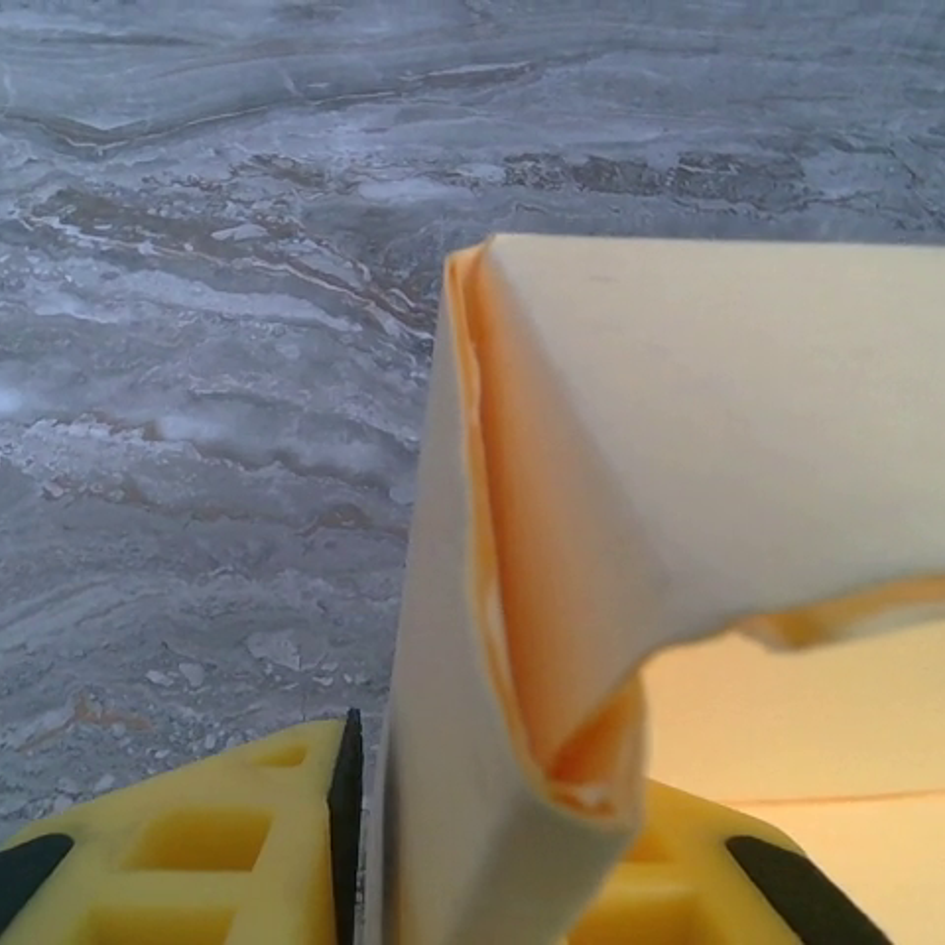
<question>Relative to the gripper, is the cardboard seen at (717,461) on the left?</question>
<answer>Nope.</answer>
